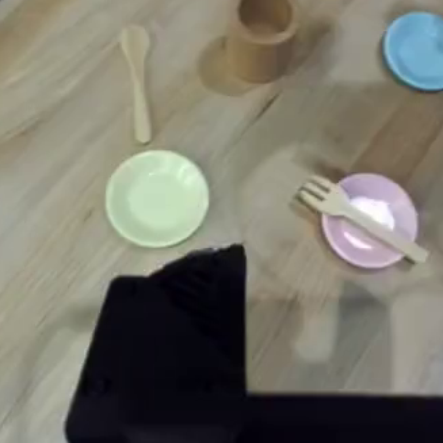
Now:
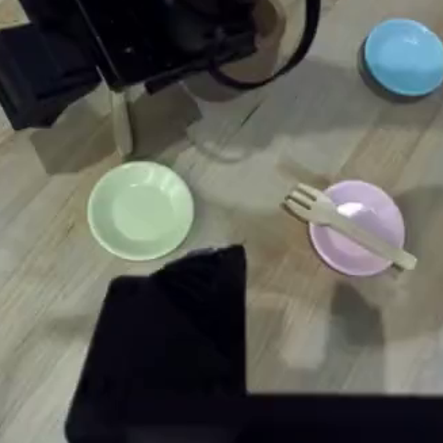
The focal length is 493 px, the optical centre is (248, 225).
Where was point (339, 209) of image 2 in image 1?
[352, 201]
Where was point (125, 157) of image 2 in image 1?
[143, 146]
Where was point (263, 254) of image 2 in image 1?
[275, 243]
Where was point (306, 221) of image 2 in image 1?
[319, 212]
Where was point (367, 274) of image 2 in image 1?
[379, 266]
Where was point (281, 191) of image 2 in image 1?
[294, 182]
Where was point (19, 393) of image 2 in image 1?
[37, 371]
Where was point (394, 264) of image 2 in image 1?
[406, 257]
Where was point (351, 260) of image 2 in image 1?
[363, 252]
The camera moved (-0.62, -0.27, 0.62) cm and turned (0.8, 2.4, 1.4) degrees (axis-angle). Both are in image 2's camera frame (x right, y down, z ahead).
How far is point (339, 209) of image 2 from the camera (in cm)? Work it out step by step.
In image 1: (352, 201)
Lens distortion: small
Without the rotation = (352, 201) rotated by (-0.8, -2.4, -1.4) degrees = (330, 206)
Parallax in x = 330 - 339 = -9 px, too small to triangulate
Depth ≈ 40.3 cm
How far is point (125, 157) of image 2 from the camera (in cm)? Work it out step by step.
In image 1: (143, 146)
Lens distortion: small
Without the rotation = (143, 146) rotated by (-0.8, -2.4, -1.4) degrees = (120, 155)
Parallax in x = 120 - 125 = -5 px, too small to triangulate
Depth ≈ 39.7 cm
